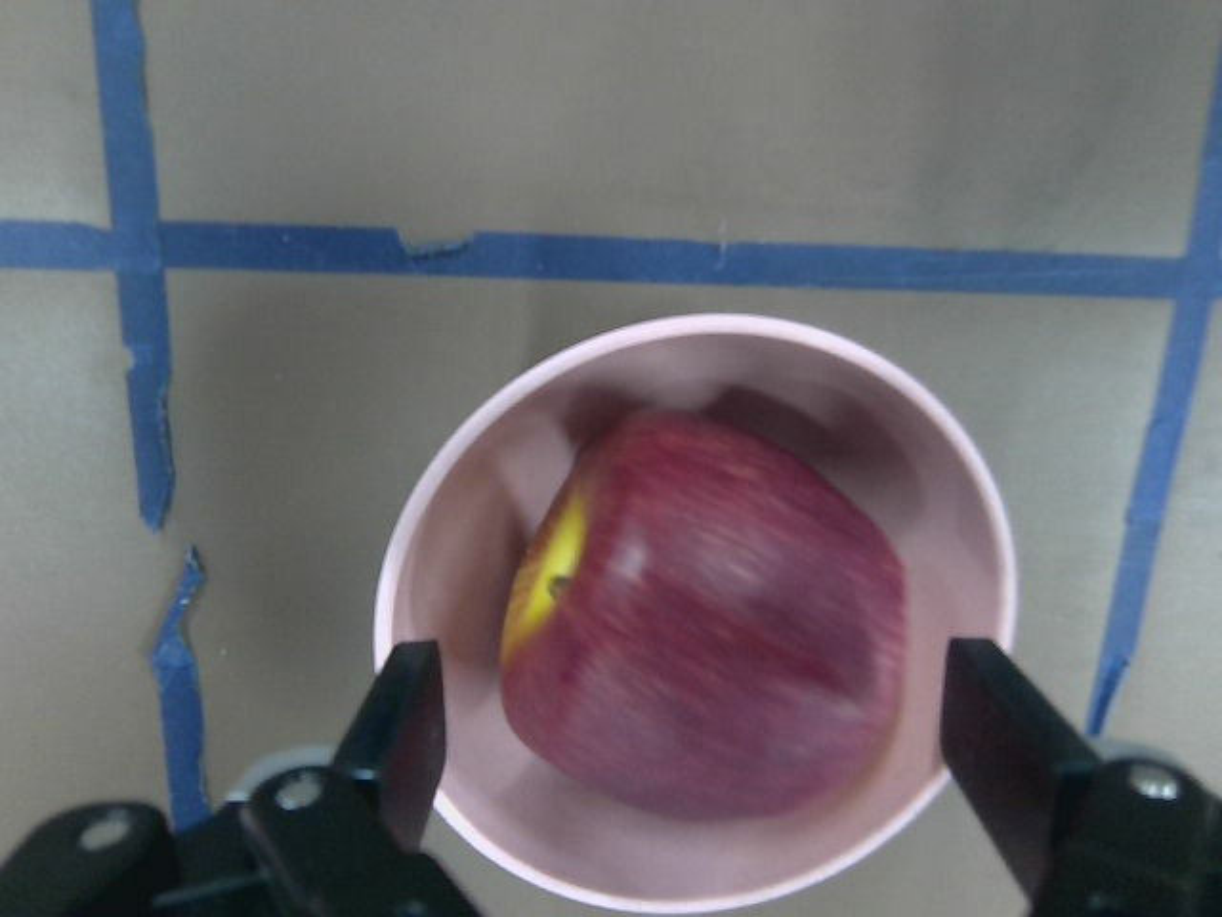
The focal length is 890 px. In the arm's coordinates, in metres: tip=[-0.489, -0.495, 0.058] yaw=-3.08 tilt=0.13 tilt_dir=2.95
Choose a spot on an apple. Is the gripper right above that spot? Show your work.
Apple: pixel (701, 639)
Where the gripper would land: (684, 655)
Gap right in the picture ≈ 0.003 m
Gap up in the picture ≈ 0.003 m
Picture right, in the arm's axes = (cos(yaw), sin(yaw)) = (cos(-3.08), sin(-3.08)) = (-0.998, -0.062)
Picture up, in the arm's axes = (-sin(yaw), cos(yaw)) = (0.062, -0.998)
Move = gap right * picture right + gap up * picture up = 0.003 * (-0.998, -0.062) + 0.003 * (0.062, -0.998) = (-0.003, -0.003) m
New position = tip + move = (-0.489, -0.495) + (-0.003, -0.003) = (-0.492, -0.498) m
Length of the move = sqrt((-0.003)^2 + (-0.003)^2) = 0.004 m
Lined up (within 0.02 m)? 0.004 < 0.02, so yes
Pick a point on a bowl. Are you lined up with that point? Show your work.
Bowl: pixel (799, 386)
Where the gripper would land: (684, 655)
Gap right in the picture ≈ 0.032 m
Gap up in the picture ≈ 0.043 m
Picture right, in the arm's axes = (cos(yaw), sin(yaw)) = (cos(-3.08), sin(-3.08)) = (-0.998, -0.062)
Picture up, in the arm's axes = (-sin(yaw), cos(yaw)) = (0.062, -0.998)
Move = gap right * picture right + gap up * picture up = 0.032 * (-0.998, -0.062) + 0.043 * (0.062, -0.998) = (-0.029, -0.045) m
New position = tip + move = (-0.489, -0.495) + (-0.029, -0.045) = (-0.518, -0.540) m
Length of the move = sqrt((-0.029)^2 + (-0.045)^2) = 0.054 m
Lined up (within 0.02 m)? 0.054 >= 0.02, so no
